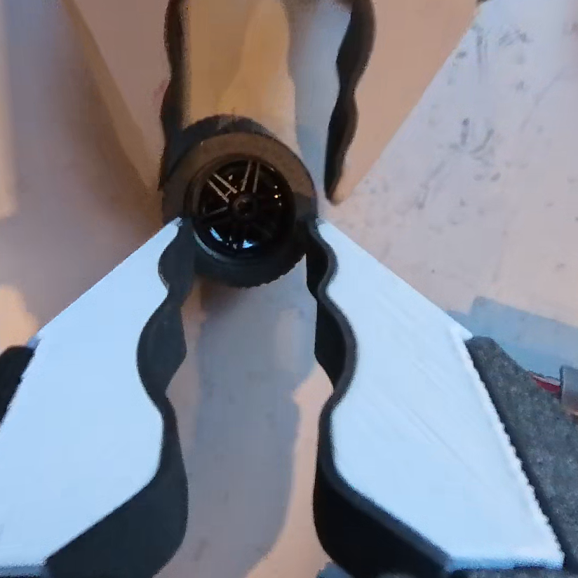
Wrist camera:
**Question:** How far does the camera sit from the wheel at [238, 196]?
**Answer:** About 15.4 cm

**Question:** From where this photo was taken, how far away is the surface at [62, 426]?
**Answer:** About 7.7 cm

**Question:** Is it the surface at [112, 27] or the surface at [513, 266] that's farther from the camera?
**Answer:** The surface at [513, 266]

**Question:** What is the distance between the camera and the surface at [348, 83]?
**Answer:** About 12.6 cm

**Question:** Which has the larger distance to the camera, the surface at [264, 182] or the surface at [395, 149]?
**Answer:** The surface at [395, 149]

**Question:** Estimate how far the surface at [424, 257] lies from the wheel at [238, 196] in the physical scene.
**Answer:** About 7.3 cm

